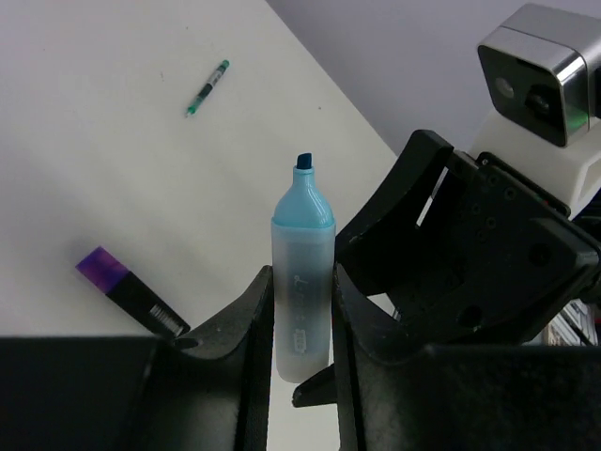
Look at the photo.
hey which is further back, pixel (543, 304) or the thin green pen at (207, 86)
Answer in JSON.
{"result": "thin green pen at (207, 86)"}
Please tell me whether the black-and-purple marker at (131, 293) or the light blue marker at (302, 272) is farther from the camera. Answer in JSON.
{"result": "black-and-purple marker"}
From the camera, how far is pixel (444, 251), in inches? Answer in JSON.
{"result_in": 7.2}
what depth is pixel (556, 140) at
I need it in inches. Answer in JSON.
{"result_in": 5.6}
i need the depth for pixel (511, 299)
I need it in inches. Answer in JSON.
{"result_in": 5.1}
